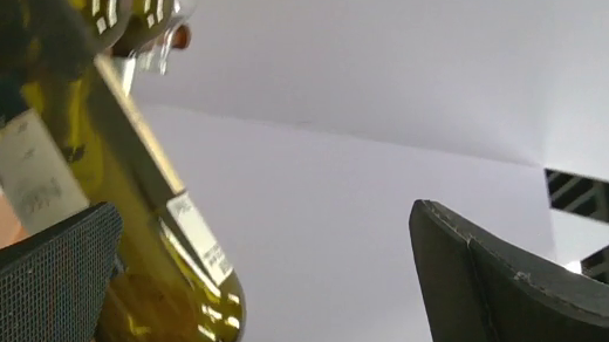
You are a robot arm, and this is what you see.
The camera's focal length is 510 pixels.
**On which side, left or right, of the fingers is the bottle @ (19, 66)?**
Left.

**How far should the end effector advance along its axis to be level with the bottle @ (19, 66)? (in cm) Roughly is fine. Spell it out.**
Nine centimetres.

